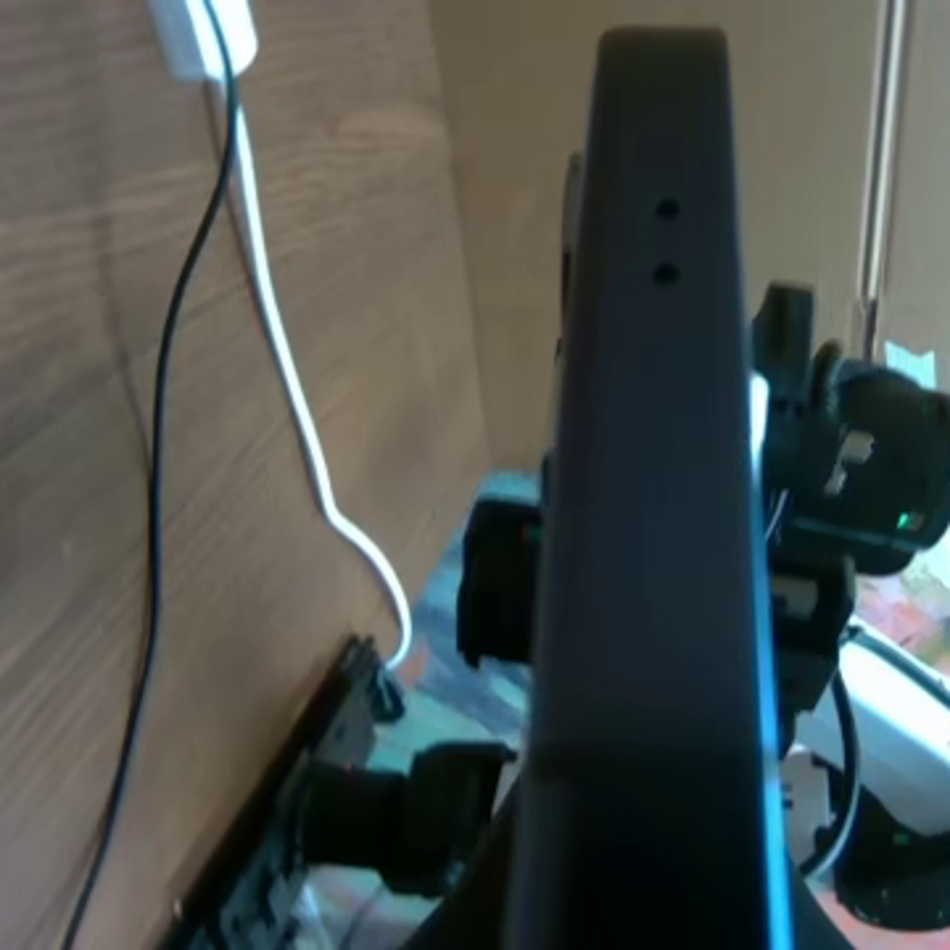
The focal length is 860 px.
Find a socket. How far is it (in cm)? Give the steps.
Pixel: (191, 64)
Edge pixels: (162, 40), (257, 40)
Span in the image = 257 − 162 = 95 px
True span ≈ 5.3 cm
Depth = focal length × true span ÷ span in the image = 860 × 5.3 ÷ 95 = 48.0 cm
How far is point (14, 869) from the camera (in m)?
0.367
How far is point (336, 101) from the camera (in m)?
0.639
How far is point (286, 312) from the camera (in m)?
0.577
